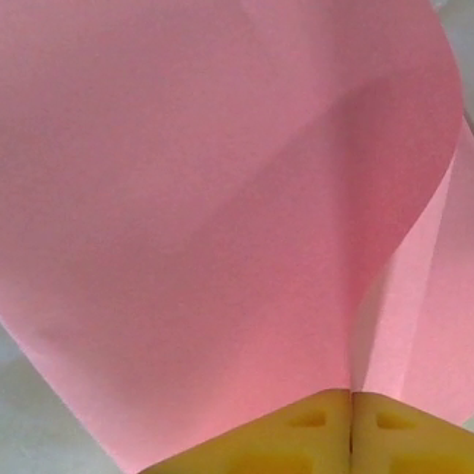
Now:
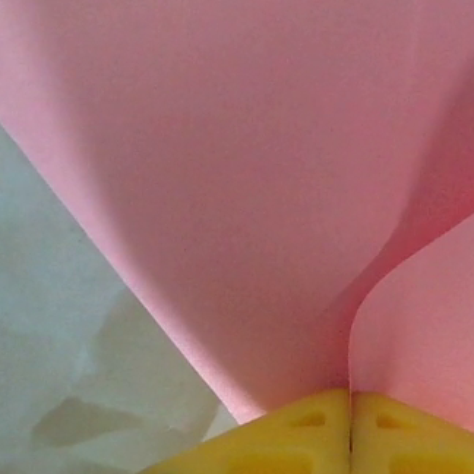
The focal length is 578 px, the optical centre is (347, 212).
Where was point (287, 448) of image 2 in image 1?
on the gripper
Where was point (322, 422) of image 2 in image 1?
on the gripper
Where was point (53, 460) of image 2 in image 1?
out of view
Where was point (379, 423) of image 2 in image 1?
on the gripper
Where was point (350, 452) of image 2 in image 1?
on the gripper
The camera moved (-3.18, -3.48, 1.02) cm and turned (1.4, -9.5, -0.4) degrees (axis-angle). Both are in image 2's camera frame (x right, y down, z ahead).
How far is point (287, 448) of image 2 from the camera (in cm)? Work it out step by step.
In image 1: it moves with the camera, so can't triangulate
Estimated depth ≈ 7.1 cm
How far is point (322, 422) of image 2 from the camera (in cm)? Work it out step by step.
In image 1: it moves with the camera, so can't triangulate
Estimated depth ≈ 8.1 cm
